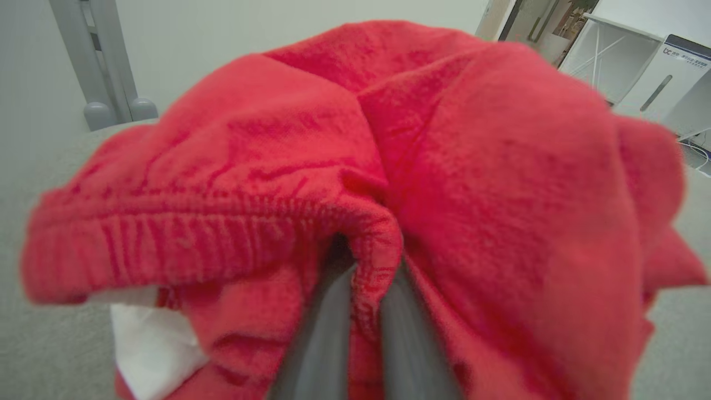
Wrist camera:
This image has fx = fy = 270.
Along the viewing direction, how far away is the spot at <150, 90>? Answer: 48.3 cm, roughly.
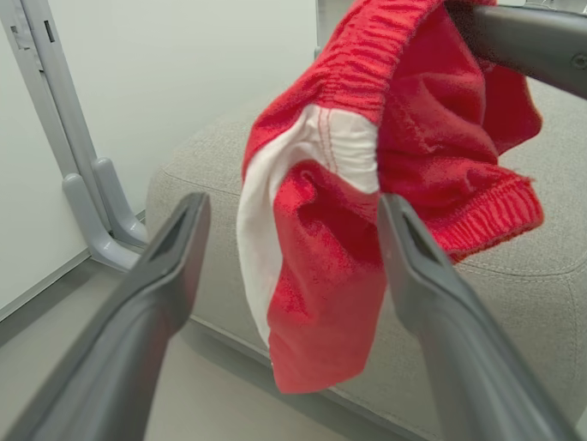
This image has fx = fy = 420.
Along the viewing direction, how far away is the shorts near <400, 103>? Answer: 13.1 cm, roughly.
